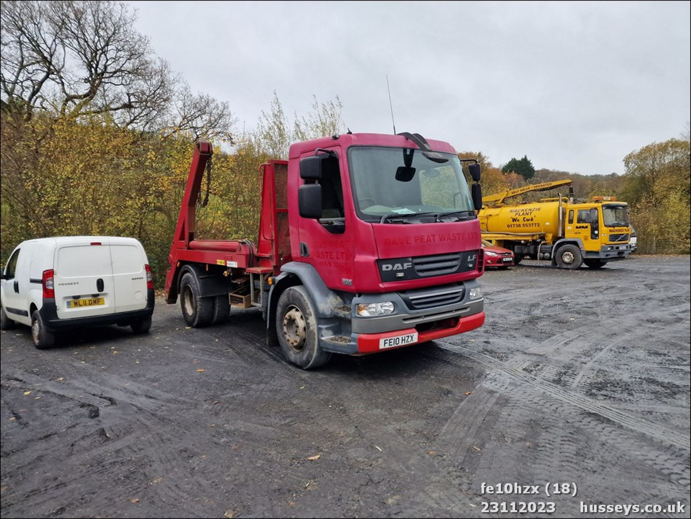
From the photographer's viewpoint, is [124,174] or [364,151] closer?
[364,151]

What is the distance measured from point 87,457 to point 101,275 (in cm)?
389

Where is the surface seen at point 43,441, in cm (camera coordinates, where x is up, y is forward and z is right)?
(-153, 362, -254)

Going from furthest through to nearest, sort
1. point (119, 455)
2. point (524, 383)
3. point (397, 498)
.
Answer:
point (524, 383)
point (119, 455)
point (397, 498)

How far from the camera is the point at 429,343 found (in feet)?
20.9

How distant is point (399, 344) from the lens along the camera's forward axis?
4.74m

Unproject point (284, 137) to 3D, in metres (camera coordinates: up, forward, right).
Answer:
(4.08, 14.40, -2.05)

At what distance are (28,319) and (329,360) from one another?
4.82m

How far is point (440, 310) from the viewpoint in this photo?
16.5 feet

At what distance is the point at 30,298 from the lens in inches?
253

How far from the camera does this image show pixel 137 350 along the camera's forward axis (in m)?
6.57

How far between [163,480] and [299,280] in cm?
302

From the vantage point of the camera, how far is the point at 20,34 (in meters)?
3.26

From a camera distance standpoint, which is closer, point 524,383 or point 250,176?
point 524,383

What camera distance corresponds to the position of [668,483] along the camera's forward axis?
8.74 ft

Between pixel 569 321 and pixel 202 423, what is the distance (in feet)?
21.7

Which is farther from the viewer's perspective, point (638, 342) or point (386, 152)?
point (638, 342)

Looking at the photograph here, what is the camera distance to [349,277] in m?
4.72

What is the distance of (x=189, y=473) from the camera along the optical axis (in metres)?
3.05

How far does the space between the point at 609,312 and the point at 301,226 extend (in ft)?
21.9

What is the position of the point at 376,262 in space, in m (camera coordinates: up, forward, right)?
(-0.03, 4.55, 0.32)

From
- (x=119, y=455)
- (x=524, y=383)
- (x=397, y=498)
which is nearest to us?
(x=397, y=498)

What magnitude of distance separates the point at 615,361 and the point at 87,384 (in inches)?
251
